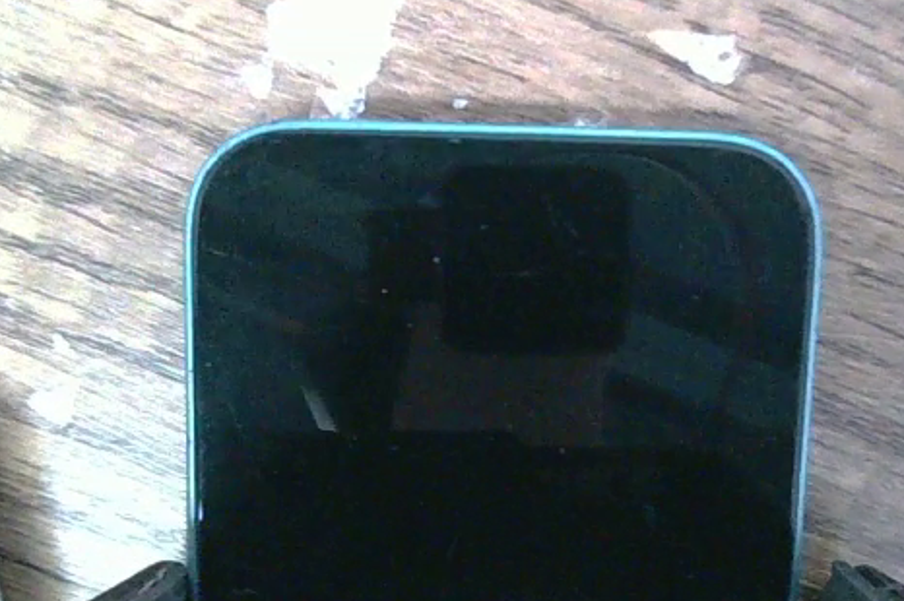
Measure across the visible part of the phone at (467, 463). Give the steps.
Actual size ≈ 7.1 cm
Endpoints: (191, 463), (804, 463)
Size in the image = 804 - 191 = 613 px
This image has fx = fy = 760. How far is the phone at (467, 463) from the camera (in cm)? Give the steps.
Depth = focal length * actual size / size in the image = 760 * 7.1 / 613 = 8.8 cm
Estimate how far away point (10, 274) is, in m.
0.092
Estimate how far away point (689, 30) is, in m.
0.088
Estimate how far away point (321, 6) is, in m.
0.088
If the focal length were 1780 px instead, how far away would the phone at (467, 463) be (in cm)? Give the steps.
Depth = focal length * actual size / size in the image = 1780 * 7.1 / 613 = 20.6 cm
